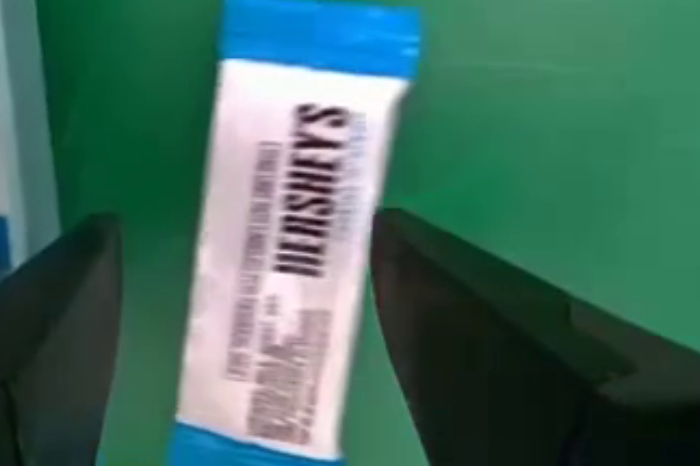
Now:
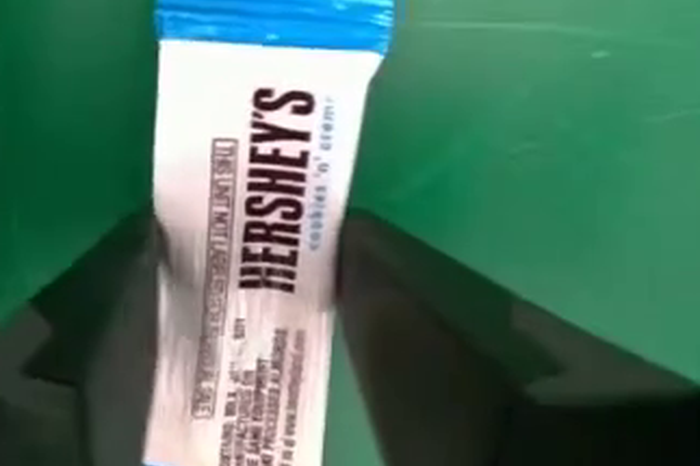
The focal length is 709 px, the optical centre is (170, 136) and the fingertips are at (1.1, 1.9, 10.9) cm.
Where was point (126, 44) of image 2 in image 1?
[197, 63]
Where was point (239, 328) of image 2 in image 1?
[272, 306]
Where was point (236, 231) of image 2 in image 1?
[274, 222]
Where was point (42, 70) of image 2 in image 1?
[127, 83]
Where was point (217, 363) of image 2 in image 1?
[250, 335]
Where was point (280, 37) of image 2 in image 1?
[324, 63]
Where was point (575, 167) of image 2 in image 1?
[576, 182]
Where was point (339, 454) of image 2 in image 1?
[358, 426]
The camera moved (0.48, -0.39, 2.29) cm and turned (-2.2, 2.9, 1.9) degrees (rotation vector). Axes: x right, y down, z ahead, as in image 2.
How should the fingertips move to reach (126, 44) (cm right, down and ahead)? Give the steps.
Same point in image 1: (197, 63)
Lens distortion: small
With the camera's turn undone = (197, 63) rotated by (2.2, -2.9, -1.9) degrees = (158, 35)
Shift in x = 158 - 126 = 32 px
Pixels from centre = 158 - 170 = -12 px
Depth = (focal length * move right - pixels from centre * move ahead) / shift = (709 * 0.48 - (-12) * 2.29) / 32 = (340.32 - (-27.48)) / 32 = 367.8 / 32 = 11.5 cm
Right of the camera = (x - centre x) * depth / focal length = (126 - 170) * 11.5 / 709 = -0.7 cm
Down from the camera = (y - centre y) * depth / focal length = (44 - 136) * 11.5 / 709 = -1.5 cm
From the fingertips = (right, down, depth) - fingertips = (-0.7, -1.5, 11.5) - (1.1, 1.9, 10.9) = (-1.8, -3.4, 0.6) cm
Between the fingers? no
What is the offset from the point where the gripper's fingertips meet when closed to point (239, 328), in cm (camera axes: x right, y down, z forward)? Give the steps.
Same point in image 1: (272, 306)
Lens distortion: small
With the camera's turn undone = (272, 306) rotated by (2.2, -2.9, -1.9) degrees = (240, 274)
Shift in y = 274 - 328 = -54 px
Pixels from centre = 274 - 136 = 138 px
Depth = (focal length * move down - pixels from centre * move ahead) / shift = (709 * (-0.39) - 138 * 2.29) / (-54) = (-276.51 - 316.02) / (-54) = -592.53 / (-54) = 11.0 cm
Right of the camera = (x - centre x) * depth / focal length = (239 - 170) * 11.0 / 709 = 1.1 cm
Down from the camera = (y - centre y) * depth / focal length = (328 - 136) * 11.0 / 709 = 3.0 cm
From the fingertips = (right, down, depth) - fingertips = (1.1, 3.0, 11.0) - (1.1, 1.9, 10.9) = (0.0, 1.1, 0.1) cm
Between the fingers? maybe
